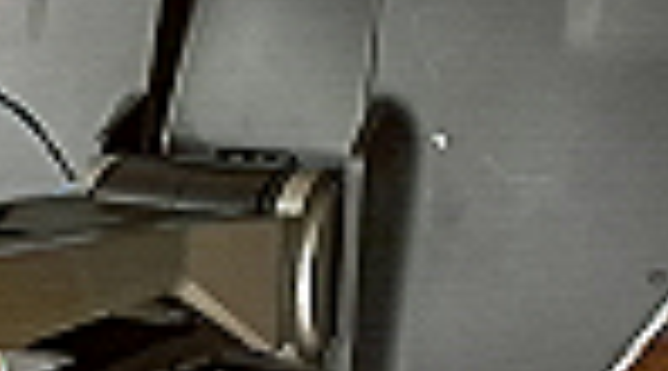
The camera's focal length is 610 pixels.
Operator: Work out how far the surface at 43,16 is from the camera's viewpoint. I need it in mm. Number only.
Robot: 539
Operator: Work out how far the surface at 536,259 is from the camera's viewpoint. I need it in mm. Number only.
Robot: 394
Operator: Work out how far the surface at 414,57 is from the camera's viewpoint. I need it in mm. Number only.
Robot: 425
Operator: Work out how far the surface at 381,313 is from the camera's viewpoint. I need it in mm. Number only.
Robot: 410
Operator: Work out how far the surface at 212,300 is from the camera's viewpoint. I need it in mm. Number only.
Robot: 300
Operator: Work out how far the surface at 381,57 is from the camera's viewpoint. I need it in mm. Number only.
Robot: 432
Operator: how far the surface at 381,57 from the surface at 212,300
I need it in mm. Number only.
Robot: 219
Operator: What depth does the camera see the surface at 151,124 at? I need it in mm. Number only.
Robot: 501
